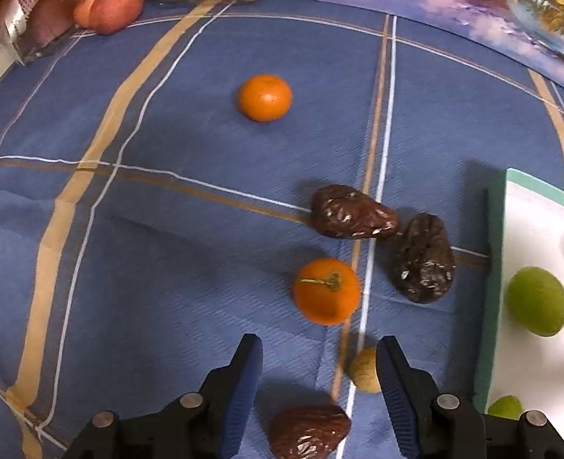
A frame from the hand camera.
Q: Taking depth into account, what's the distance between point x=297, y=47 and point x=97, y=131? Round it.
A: 8 inches.
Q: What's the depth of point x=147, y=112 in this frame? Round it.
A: 9 inches.
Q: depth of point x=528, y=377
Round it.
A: 6 inches.
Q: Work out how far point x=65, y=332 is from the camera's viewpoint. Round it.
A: 7 inches.
